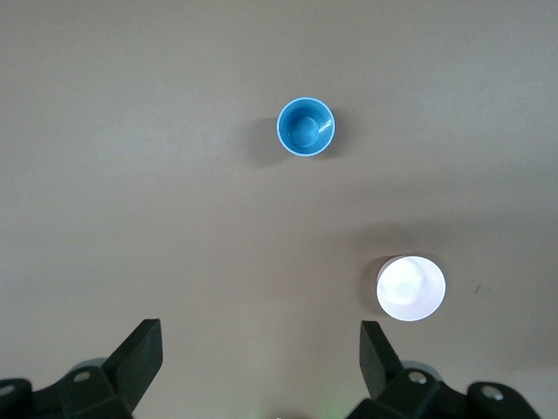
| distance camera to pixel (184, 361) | 0.663 meters |
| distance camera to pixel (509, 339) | 0.640 meters |
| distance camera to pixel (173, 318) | 0.648 meters |
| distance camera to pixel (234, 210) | 0.612 meters |
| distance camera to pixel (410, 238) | 0.613 meters |
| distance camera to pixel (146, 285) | 0.638 meters |
